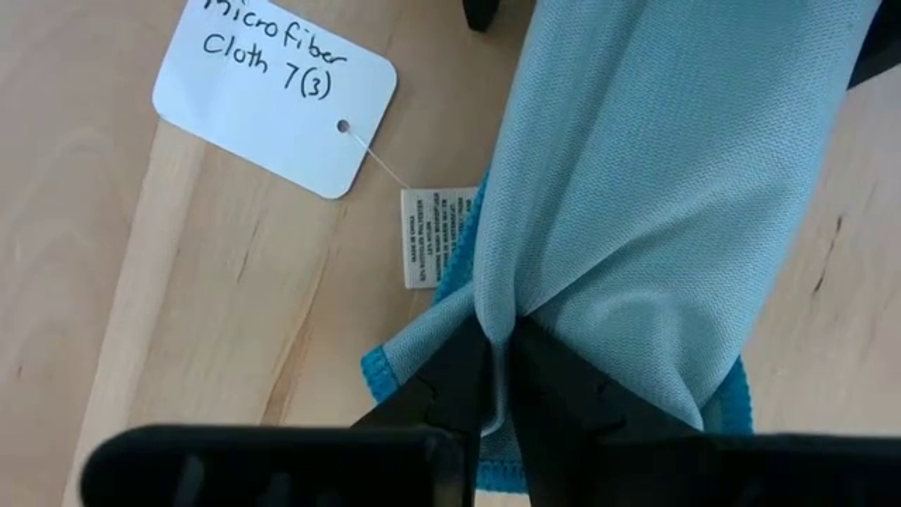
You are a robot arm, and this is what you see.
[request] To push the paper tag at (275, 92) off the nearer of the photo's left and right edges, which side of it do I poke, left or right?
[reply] right
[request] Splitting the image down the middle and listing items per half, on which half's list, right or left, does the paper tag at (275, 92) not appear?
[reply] right
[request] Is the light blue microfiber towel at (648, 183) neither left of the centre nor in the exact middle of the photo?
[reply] yes
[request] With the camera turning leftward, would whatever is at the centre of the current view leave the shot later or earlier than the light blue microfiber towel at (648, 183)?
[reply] later
